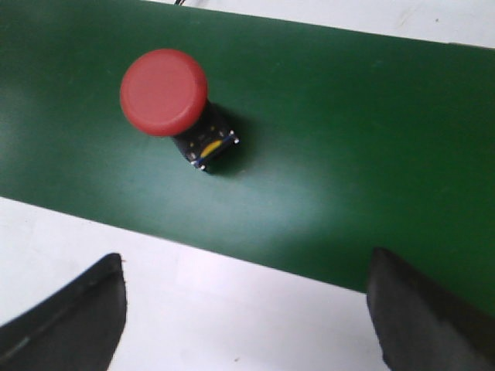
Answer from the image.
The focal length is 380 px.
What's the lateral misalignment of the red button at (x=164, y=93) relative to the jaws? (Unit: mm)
37 mm left.
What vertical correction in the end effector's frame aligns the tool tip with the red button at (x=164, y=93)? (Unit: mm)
48 mm up.
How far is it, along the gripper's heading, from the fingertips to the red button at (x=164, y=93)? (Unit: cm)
6.3 cm.
